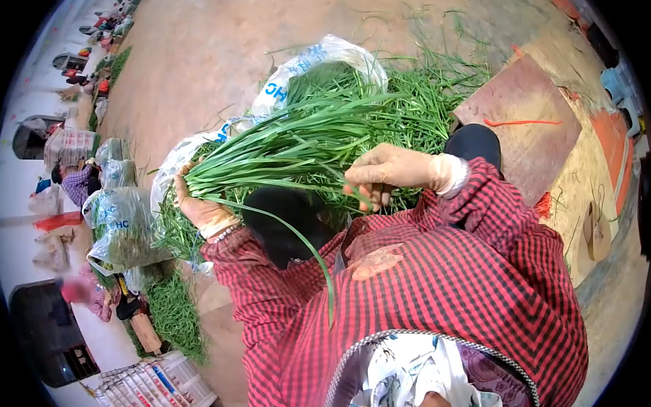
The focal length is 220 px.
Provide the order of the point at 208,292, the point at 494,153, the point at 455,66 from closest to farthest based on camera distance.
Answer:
the point at 494,153 → the point at 455,66 → the point at 208,292

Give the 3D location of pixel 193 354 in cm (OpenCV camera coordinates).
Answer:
(-115.3, 131.0, 126.7)

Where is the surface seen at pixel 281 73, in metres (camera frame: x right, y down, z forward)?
(-0.153, -0.455, 0.648)

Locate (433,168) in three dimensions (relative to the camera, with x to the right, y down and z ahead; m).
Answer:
(0.134, -0.044, 0.243)

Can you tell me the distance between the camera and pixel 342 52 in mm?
621

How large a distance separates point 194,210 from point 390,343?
1.094 ft

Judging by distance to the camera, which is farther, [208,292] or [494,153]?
[208,292]

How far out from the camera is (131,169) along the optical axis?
4.873 ft

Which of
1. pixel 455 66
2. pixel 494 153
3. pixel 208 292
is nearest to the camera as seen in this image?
pixel 494 153

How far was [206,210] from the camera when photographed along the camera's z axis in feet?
1.027

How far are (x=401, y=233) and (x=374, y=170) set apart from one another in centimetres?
17.5

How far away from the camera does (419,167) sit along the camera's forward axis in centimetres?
24.7

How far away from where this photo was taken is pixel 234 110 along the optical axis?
103.4 cm

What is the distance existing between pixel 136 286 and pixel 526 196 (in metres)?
2.262

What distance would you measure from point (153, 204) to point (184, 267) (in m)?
0.772

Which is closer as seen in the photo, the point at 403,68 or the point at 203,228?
the point at 203,228

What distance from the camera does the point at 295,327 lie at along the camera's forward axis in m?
0.267

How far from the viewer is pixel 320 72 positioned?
72.6 centimetres

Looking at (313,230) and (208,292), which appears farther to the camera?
(208,292)

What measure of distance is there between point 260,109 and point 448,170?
0.656 metres

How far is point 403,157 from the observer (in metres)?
0.256

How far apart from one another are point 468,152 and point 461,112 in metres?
0.185

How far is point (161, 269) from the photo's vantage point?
1356 mm
